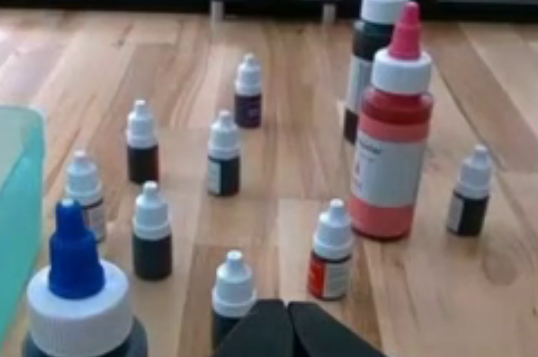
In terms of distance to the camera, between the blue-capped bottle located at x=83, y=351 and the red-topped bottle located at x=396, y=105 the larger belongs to the red-topped bottle.
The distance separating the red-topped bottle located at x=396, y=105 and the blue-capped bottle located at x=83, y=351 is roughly 21.5 cm.
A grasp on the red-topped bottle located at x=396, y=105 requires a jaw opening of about 3.3 cm.
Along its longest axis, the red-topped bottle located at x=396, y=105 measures 11.9 cm.
